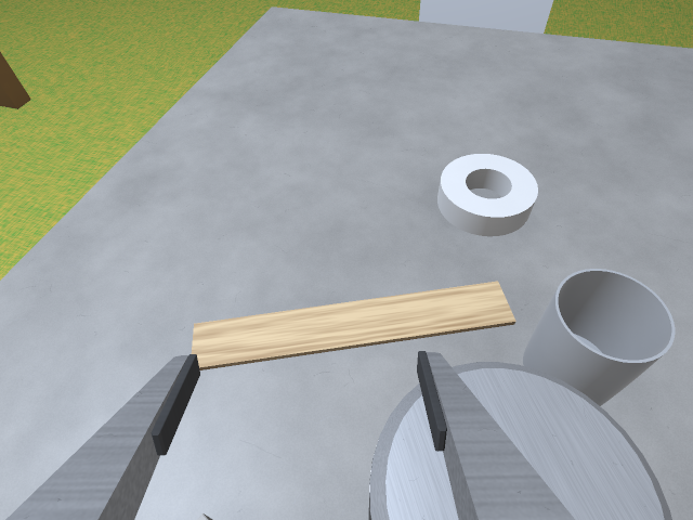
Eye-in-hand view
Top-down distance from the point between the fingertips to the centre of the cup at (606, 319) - 13.8 cm
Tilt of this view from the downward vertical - 39 degrees
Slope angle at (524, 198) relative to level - 0 degrees
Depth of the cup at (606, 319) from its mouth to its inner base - 5.6 cm
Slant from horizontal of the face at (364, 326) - 0 degrees
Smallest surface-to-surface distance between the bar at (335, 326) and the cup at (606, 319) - 1.3 cm
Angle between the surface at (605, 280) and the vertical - 0 degrees
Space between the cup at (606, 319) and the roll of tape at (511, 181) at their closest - 7.7 cm
